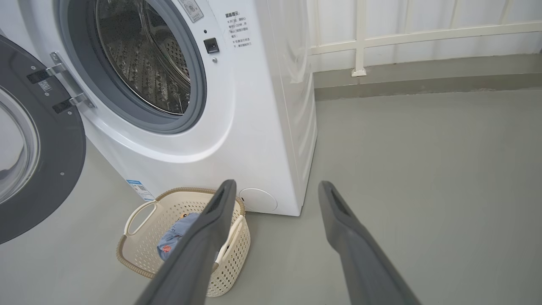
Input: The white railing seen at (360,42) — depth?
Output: About 925 mm.
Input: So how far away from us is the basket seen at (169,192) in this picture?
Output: About 555 mm.
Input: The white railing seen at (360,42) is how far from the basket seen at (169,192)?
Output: About 965 mm.
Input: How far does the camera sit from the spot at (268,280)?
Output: About 443 mm.
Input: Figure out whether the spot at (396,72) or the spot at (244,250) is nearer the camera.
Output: The spot at (244,250).
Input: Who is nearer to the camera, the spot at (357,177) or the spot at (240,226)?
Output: The spot at (240,226).
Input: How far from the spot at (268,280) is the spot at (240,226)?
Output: About 135 mm.
